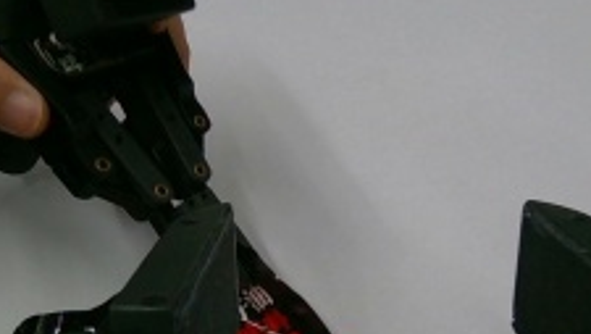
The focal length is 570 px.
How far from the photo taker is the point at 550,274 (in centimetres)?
8.5

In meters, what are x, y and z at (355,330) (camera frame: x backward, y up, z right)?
(-0.227, -0.066, 0.025)

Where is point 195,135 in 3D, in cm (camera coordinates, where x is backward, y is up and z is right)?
(-23.6, 1.2, -4.0)

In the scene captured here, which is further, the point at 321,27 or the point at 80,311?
the point at 321,27

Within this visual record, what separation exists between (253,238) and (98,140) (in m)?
0.09

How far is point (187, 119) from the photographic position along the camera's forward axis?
234 mm

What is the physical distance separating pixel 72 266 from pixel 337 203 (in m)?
0.12

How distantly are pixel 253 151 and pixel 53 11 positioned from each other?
0.429 feet

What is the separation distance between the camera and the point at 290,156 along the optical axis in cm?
30.1

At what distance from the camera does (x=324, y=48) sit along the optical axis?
369mm

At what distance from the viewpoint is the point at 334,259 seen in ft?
0.83

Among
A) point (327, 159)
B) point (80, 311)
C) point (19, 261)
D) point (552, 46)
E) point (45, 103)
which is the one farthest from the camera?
point (552, 46)

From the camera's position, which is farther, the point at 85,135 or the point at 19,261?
the point at 19,261

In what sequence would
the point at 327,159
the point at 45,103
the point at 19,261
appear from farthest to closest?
the point at 327,159, the point at 19,261, the point at 45,103

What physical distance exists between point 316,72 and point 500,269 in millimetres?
168

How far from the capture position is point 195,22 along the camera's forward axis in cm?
39.7

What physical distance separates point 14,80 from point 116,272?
3.75 inches

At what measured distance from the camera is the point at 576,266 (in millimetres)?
77

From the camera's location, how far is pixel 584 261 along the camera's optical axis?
76mm

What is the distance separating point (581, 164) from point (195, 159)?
0.633 ft

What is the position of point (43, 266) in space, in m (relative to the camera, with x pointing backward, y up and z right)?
(-0.259, -0.045, -0.112)

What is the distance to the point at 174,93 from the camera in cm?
23.5

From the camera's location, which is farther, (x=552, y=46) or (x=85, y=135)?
(x=552, y=46)
